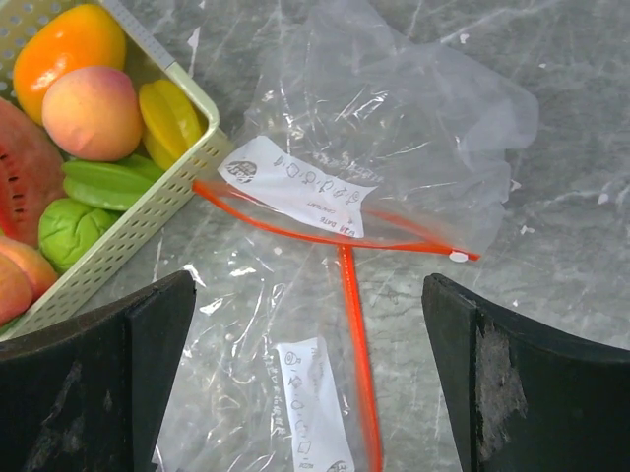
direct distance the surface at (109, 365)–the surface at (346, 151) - 9.7 inches
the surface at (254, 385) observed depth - 14.3 inches
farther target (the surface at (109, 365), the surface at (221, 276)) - The surface at (221, 276)
